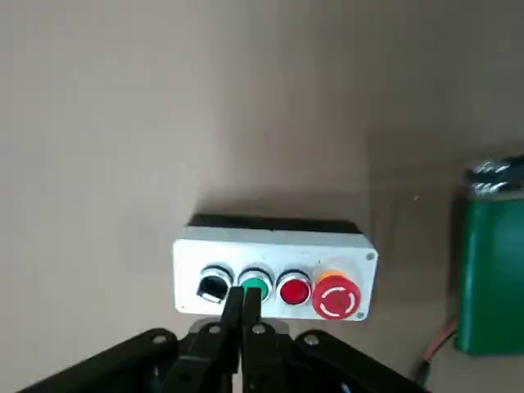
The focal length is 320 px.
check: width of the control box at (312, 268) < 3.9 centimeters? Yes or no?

No

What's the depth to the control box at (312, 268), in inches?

10.4 inches

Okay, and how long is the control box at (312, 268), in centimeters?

16.8 centimeters

